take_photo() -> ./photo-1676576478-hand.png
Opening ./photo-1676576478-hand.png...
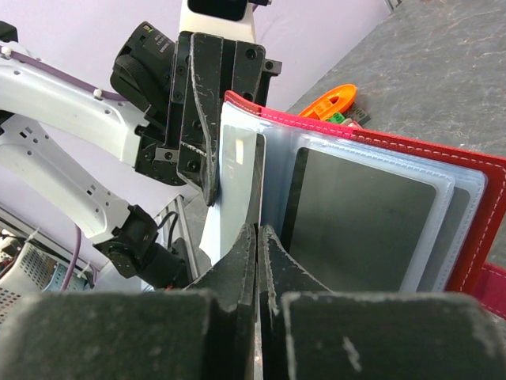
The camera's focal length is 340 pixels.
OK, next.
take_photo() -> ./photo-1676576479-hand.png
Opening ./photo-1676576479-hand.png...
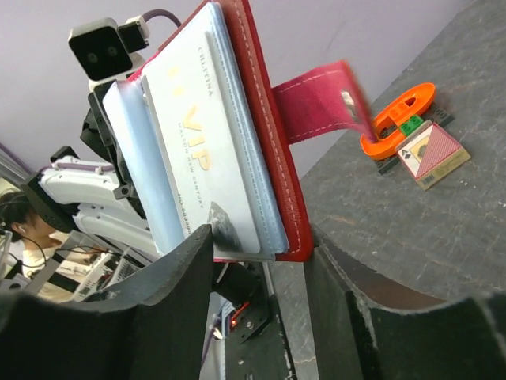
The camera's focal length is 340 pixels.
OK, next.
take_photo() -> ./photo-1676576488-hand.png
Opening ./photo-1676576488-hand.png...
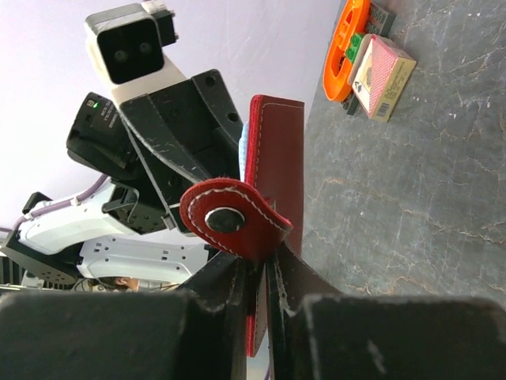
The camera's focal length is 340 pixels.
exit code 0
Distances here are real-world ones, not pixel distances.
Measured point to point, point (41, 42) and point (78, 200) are 45 cm apart.
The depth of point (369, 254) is 34 cm.
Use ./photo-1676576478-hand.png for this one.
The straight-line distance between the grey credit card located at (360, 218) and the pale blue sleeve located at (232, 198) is 7 cm.
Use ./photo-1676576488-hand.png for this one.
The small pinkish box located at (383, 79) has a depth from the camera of 33 cm.
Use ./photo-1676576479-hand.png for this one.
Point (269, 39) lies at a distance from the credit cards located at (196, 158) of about 69 cm.
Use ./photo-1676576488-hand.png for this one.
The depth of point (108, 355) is 3 cm.
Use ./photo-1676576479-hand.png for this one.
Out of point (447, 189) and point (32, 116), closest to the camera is point (447, 189).
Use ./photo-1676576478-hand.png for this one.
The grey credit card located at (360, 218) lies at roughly 13 cm from the camera.
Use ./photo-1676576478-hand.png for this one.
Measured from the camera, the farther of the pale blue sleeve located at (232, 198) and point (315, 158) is the pale blue sleeve located at (232, 198).
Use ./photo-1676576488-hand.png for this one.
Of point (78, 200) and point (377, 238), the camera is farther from point (78, 200).
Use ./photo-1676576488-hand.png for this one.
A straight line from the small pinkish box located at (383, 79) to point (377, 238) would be 16 cm long.
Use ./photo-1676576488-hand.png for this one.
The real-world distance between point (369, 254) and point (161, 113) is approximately 24 cm.
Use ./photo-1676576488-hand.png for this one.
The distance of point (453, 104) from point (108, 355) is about 29 cm.
